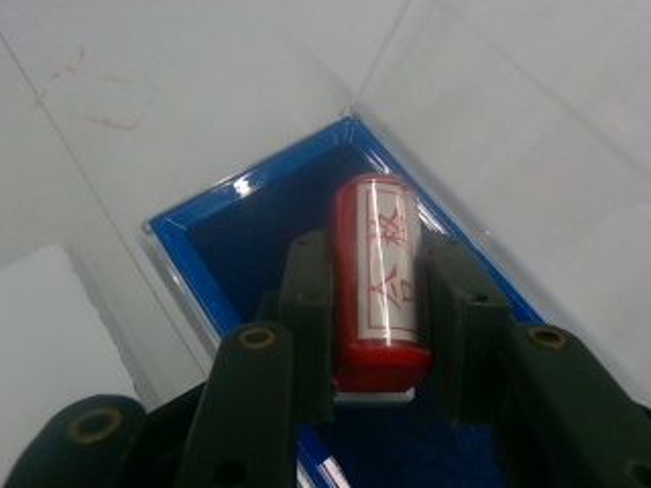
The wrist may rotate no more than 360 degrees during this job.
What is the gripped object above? The gripped object is above an open blue tray.
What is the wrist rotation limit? 360 degrees
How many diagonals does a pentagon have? Five
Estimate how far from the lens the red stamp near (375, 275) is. 3 in
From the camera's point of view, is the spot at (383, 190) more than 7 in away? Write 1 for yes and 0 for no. 0
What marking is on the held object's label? The label has red characters inside a thin red rectangular border.
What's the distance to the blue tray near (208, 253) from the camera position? 5 in
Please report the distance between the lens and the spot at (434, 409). 5 in
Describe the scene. Two dark gripper fingers hold a red, rounded object with a pale label over a blue tray with clear, shiny edges. The tray sits on a white surface with a few faint reddish marks. A plain white piece is partly visible at the left edge.
